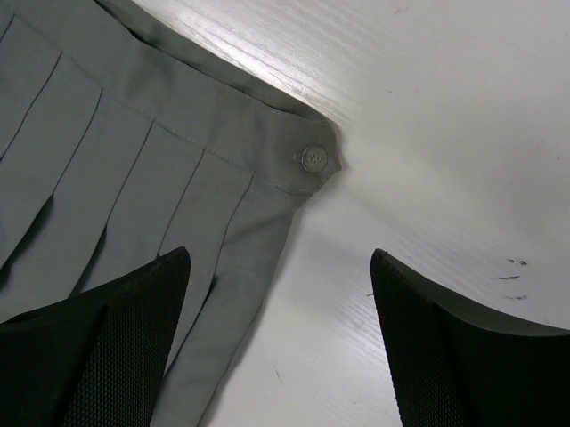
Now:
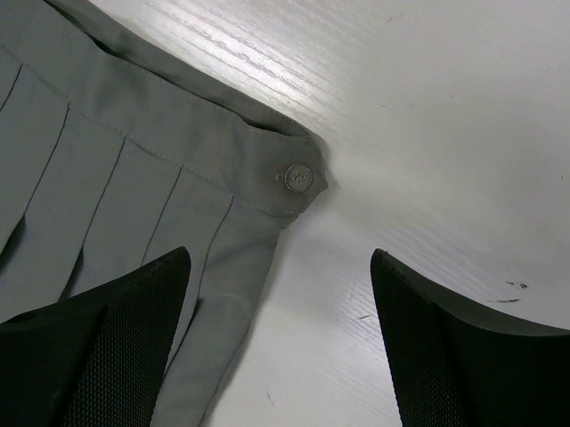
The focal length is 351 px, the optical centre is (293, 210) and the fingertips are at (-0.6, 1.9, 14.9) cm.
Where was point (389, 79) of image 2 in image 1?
[396, 67]
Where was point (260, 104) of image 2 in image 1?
[279, 91]
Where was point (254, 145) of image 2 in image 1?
[274, 126]
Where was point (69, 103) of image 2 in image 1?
[103, 88]
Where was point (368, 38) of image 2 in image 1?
[377, 28]
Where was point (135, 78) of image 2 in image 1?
[165, 66]
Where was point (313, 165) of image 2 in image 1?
[327, 148]
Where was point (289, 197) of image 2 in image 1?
[305, 176]
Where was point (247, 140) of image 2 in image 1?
[268, 122]
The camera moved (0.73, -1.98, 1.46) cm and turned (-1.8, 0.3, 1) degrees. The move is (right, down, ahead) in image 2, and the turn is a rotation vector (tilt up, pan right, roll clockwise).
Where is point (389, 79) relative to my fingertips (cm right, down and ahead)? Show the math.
Match in image 1: (396, 67)
Lens distortion: small
Corrected for the turn = (396, 67) rotated by (1.8, -0.3, -1) degrees = (393, 52)
Parallax in y = 52 - 79 = -27 px
Pixels from centre = 52 - 210 = -158 px
Depth = (focal length · move down - pixels from centre · move ahead) / parallax = (351 · (-1.98) - (-158) · 1.46) / (-27) = (-694.98 - (-230.68)) / (-27) = -464.3 / (-27) = 17.2 cm
Right of the camera = (x - centre x) · depth / focal length = (389 - 293) · 17.2 / 351 = 4.7 cm
Down from the camera = (y - centre y) · depth / focal length = (79 - 210) · 17.2 / 351 = -6.4 cm
Offset = (right, down, depth) - fingertips = (4.7, -6.4, 17.2) - (-0.6, 1.9, 14.9) = (5.3, -8.3, 2.3) cm
Between the fingers? no
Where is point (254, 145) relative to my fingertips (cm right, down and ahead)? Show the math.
Match in image 1: (274, 126)
Lens distortion: small
Corrected for the turn = (274, 126) rotated by (1.8, -0.3, -1) degrees = (270, 115)
Parallax in y = 115 - 145 = -30 px
Pixels from centre = 115 - 210 = -95 px
Depth = (focal length · move down - pixels from centre · move ahead) / parallax = (351 · (-1.98) - (-95) · 1.46) / (-30) = (-694.98 - (-138.7)) / (-30) = -556.28 / (-30) = 18.5 cm
Right of the camera = (x - centre x) · depth / focal length = (254 - 293) · 18.5 / 351 = -2.1 cm
Down from the camera = (y - centre y) · depth / focal length = (145 - 210) · 18.5 / 351 = -3.4 cm
Offset = (right, down, depth) - fingertips = (-2.1, -3.4, 18.5) - (-0.6, 1.9, 14.9) = (-1.5, -5.3, 3.6) cm
Between the fingers? no
